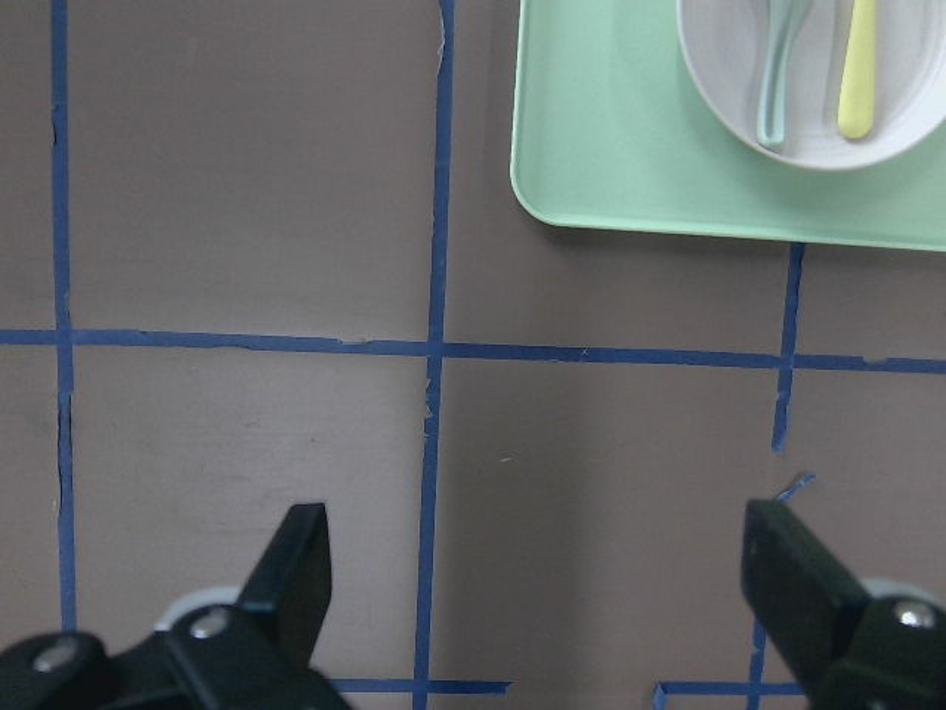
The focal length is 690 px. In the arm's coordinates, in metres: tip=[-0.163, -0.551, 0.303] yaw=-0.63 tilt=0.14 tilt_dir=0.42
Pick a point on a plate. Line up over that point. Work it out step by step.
Plate: at (725, 33)
Going straight down, the gripper lands at: (480, 372)
Offset right in the image ≈ 0.160 m
Offset up in the image ≈ 0.218 m
Image right, in the arm's axes = (cos(yaw), sin(yaw)) = (cos(-0.63), sin(-0.63)) = (0.808, -0.589)
Image up, in the arm's axes = (-sin(yaw), cos(yaw)) = (0.589, 0.808)
Move = offset right * image right + offset up * image up = 0.160 * (0.808, -0.589) + 0.218 * (0.589, 0.808) = (0.258, 0.082) m
New position = tip + move = (-0.163, -0.551) + (0.258, 0.082) = (0.095, -0.469) m
Length of the move = sqrt(0.258^2 + 0.082^2) = 0.271 m
Lined up before the move (within 0.02 m)? 0.271 >= 0.02, so no
